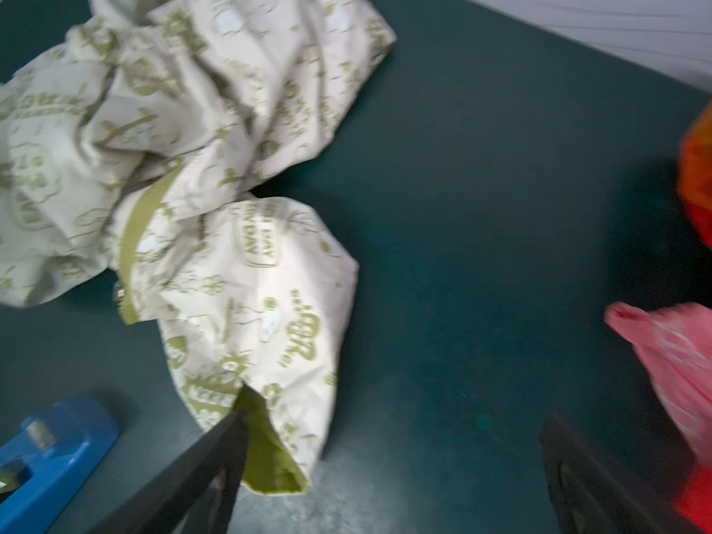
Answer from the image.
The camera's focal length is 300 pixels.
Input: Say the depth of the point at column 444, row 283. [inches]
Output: Depth: 10.8 in.
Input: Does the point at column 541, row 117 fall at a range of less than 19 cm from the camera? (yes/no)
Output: no
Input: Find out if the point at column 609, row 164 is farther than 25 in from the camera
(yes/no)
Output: no
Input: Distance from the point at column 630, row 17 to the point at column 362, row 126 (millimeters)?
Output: About 284 mm apart.
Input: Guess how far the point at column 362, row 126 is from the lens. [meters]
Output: 0.325 m.
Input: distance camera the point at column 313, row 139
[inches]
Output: 12.2 in.
